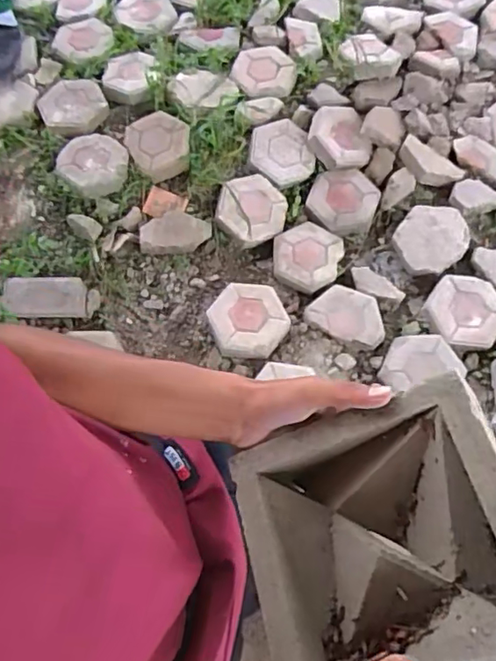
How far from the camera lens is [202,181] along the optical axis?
1627 millimetres

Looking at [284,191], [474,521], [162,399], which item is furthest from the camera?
[284,191]

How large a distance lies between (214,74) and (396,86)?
569 mm

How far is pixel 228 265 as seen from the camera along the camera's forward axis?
1597mm

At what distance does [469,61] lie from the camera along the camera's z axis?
1.78 metres

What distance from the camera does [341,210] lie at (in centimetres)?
162.9

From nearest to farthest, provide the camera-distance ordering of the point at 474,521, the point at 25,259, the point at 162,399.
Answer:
the point at 474,521 → the point at 162,399 → the point at 25,259

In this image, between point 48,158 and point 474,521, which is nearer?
point 474,521

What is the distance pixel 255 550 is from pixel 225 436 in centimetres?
9.1

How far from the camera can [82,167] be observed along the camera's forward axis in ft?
5.18

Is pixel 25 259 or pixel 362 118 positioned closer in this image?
pixel 25 259

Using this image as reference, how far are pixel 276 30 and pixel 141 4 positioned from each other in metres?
0.46

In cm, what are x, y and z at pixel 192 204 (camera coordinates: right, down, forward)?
(-16.1, -36.6, 161.8)

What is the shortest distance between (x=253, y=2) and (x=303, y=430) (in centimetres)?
177.5

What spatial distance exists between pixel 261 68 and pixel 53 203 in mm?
776

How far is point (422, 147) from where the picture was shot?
1.67m

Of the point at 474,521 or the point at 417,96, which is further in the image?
the point at 417,96

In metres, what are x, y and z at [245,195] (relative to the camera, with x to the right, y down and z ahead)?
(-0.008, -0.395, 1.620)

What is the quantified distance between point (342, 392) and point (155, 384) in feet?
0.51

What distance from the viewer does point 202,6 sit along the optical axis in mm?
1815

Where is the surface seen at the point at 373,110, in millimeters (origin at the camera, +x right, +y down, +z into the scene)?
(383, -673, 1689)

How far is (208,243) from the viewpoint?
158.4 cm

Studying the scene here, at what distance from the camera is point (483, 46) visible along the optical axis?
1.79 metres
